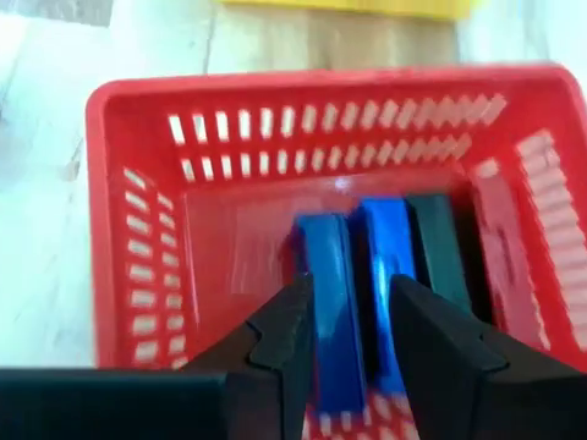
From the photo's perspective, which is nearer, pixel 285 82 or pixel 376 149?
pixel 285 82

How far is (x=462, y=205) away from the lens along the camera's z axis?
14.4 centimetres

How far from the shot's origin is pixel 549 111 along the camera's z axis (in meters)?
0.138

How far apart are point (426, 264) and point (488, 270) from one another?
24mm

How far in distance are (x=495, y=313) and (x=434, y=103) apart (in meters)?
0.074

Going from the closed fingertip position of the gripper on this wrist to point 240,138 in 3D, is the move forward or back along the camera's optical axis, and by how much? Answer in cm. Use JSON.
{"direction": "forward", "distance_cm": 2.5}

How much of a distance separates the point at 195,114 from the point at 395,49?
0.395 ft

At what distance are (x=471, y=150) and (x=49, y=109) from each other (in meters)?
0.174

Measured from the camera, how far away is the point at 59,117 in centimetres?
16.3

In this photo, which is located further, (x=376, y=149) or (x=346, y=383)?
(x=376, y=149)

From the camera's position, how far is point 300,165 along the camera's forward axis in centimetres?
15.7

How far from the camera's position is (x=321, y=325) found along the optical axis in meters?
0.117

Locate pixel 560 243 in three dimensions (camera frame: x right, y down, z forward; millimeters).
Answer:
(95, 8, 136)

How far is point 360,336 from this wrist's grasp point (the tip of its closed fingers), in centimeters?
2.0

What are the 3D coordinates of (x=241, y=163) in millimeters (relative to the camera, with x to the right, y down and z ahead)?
(-19, -21, 148)

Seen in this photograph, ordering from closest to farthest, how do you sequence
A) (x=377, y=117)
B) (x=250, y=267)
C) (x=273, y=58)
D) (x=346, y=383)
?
1. (x=346, y=383)
2. (x=377, y=117)
3. (x=250, y=267)
4. (x=273, y=58)

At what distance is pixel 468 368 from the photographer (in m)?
0.060

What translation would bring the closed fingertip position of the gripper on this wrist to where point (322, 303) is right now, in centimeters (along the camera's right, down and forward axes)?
(-0.8, 0.6, 1.0)

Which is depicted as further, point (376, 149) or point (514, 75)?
point (376, 149)

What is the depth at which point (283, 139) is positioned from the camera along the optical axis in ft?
0.454

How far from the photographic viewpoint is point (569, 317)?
132 mm

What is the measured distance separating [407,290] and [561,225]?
8.2cm

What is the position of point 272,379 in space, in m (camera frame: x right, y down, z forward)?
(-0.003, 0.022, 0.055)

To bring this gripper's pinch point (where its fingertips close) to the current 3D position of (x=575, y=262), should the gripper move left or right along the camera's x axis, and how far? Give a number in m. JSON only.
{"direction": "right", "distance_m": 0.080}

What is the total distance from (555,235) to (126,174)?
14.5cm

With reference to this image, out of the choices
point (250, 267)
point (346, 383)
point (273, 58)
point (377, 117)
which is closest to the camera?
point (346, 383)

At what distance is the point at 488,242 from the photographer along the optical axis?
0.135 m
